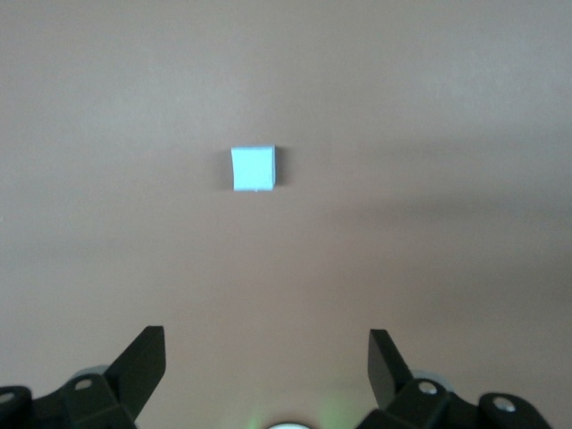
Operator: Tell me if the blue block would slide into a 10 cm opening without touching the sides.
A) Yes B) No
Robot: A
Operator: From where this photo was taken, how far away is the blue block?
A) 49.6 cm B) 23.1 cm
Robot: A
